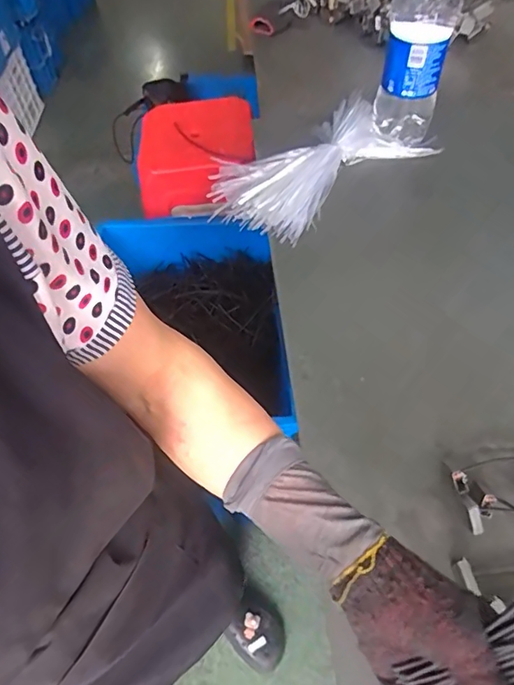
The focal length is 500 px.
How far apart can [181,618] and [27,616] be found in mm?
367

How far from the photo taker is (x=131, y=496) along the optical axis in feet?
1.09

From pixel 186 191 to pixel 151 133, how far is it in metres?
0.20

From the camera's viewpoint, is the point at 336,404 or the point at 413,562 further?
the point at 336,404

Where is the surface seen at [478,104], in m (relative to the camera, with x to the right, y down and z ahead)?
(0.484, -0.522, 1.095)

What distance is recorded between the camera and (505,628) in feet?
1.11

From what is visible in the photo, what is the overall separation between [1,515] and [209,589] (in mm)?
462

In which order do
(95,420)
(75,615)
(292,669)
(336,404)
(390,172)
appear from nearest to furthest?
(95,420)
(75,615)
(336,404)
(390,172)
(292,669)

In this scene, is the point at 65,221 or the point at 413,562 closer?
the point at 65,221

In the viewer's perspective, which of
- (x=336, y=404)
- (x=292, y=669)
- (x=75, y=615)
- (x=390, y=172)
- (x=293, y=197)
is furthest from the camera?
(x=292, y=669)

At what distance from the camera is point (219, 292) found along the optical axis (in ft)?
3.79

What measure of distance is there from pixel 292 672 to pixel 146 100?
1.84m

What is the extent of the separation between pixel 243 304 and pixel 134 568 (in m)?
0.79

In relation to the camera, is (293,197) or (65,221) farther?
(293,197)

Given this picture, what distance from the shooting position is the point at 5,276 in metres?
0.23

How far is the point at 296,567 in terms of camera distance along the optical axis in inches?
48.75

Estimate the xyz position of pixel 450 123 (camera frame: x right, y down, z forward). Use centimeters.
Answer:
(42.5, -48.1, 109.7)

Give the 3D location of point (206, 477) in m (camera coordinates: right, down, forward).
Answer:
(-0.041, 0.109, 0.404)

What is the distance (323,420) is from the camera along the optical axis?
0.65m

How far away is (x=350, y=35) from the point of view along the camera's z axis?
4.084 feet

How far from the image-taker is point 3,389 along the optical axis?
0.734 feet

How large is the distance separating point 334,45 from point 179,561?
4.249 ft

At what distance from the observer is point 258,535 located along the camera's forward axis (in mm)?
1302
